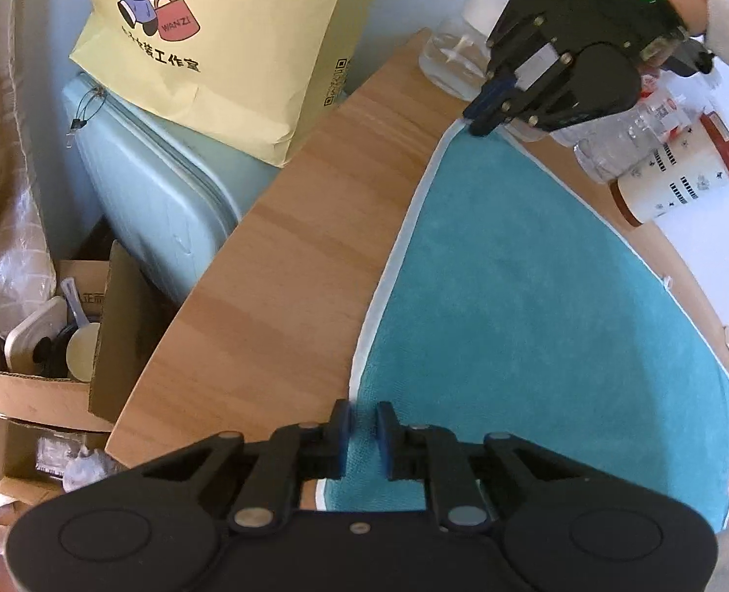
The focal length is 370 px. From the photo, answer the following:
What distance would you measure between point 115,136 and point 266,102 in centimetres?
19.5

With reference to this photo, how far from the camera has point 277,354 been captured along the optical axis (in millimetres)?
173

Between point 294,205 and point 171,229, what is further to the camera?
point 171,229

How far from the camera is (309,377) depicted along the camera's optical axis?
0.571ft

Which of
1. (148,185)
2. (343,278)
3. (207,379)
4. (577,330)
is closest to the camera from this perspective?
(207,379)

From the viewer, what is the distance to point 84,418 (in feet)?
1.342

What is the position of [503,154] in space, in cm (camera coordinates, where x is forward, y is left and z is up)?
(29.2, -12.5, 12.9)

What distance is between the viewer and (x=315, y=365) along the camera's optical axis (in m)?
0.177

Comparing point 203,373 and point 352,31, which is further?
point 352,31

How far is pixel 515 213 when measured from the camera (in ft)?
0.882

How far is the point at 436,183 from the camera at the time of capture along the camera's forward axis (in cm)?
24.6

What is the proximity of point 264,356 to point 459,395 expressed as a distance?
10.8 centimetres

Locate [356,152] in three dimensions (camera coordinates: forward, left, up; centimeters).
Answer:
(23.4, 0.5, 9.8)

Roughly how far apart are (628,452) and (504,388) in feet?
0.538

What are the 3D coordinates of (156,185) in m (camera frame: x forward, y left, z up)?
(0.313, 0.211, 0.115)

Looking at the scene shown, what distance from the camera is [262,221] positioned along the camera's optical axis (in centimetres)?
19.5

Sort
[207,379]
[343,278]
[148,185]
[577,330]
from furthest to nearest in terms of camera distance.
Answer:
[148,185] > [577,330] > [343,278] > [207,379]

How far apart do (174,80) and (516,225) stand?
32.9cm

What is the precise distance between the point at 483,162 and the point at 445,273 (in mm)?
121

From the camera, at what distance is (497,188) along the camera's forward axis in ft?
0.889

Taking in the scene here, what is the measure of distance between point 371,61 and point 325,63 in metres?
0.201

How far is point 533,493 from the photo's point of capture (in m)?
0.059

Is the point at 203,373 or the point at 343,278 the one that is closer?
the point at 203,373
